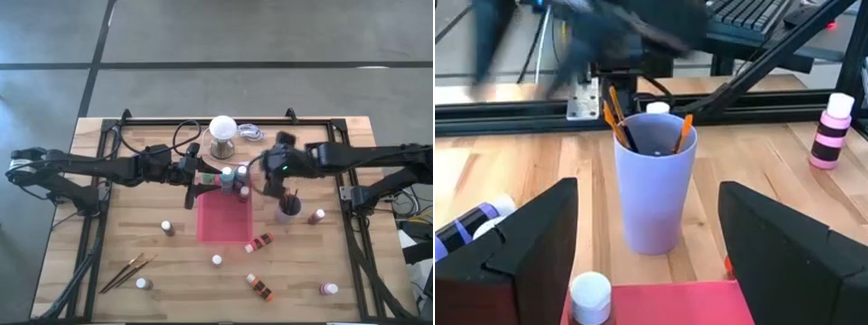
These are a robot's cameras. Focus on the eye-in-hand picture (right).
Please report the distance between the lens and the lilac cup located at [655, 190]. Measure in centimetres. 35.0 cm
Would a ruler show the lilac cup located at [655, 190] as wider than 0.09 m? no
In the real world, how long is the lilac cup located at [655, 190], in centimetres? 14.5 cm
